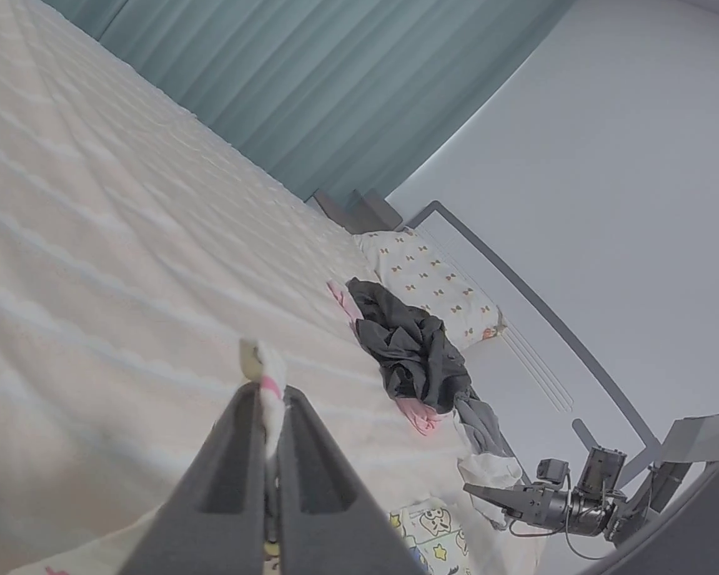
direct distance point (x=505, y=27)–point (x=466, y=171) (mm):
889
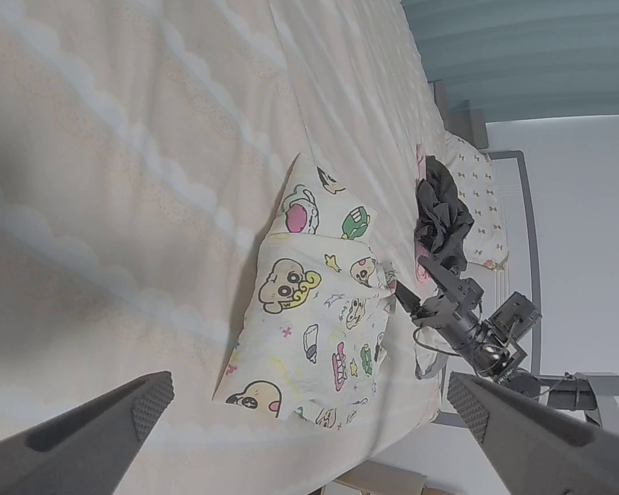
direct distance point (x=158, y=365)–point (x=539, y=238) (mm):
1671
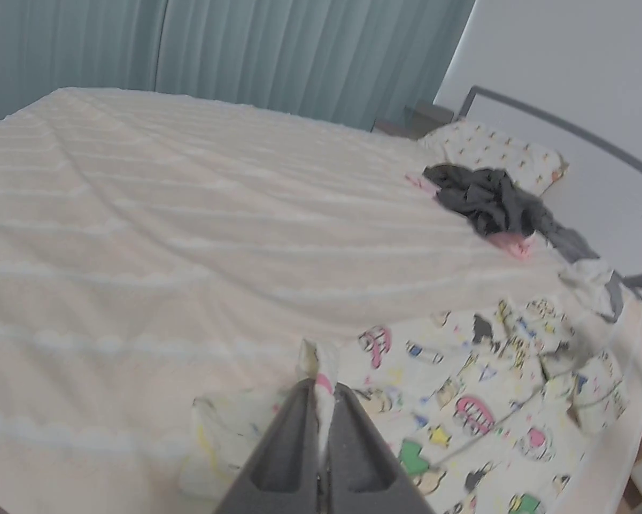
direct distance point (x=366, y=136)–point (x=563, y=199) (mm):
941
